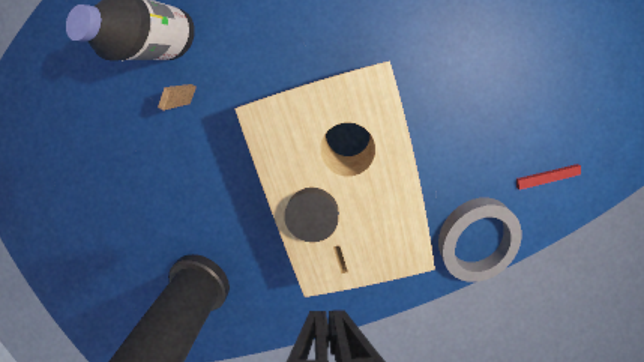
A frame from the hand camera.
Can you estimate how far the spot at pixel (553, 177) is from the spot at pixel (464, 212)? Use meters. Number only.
0.132
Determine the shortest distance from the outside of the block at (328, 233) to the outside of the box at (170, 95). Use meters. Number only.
0.075
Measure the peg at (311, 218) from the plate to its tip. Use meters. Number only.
0.015
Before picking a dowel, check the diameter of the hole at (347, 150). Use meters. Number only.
0.049
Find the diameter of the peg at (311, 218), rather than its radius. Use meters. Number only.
0.049
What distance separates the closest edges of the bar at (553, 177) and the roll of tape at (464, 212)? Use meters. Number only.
0.026
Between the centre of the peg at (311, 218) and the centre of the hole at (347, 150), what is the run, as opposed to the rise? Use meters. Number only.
0.068
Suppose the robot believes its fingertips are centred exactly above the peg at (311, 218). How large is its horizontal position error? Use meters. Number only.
0.051
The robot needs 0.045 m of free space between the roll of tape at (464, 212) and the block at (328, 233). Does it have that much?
No
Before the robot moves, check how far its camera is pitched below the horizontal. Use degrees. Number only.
71
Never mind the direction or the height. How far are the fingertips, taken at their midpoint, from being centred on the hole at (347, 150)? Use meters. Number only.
0.017
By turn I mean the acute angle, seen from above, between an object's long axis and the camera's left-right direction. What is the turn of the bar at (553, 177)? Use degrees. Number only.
13
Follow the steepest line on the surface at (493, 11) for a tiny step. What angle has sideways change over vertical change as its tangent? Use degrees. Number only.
90
